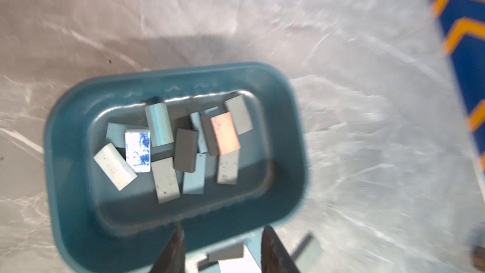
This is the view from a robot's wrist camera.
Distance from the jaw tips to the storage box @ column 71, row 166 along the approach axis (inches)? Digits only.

4.0

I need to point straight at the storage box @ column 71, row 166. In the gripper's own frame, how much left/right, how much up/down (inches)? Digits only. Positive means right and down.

-5.7, 1.8

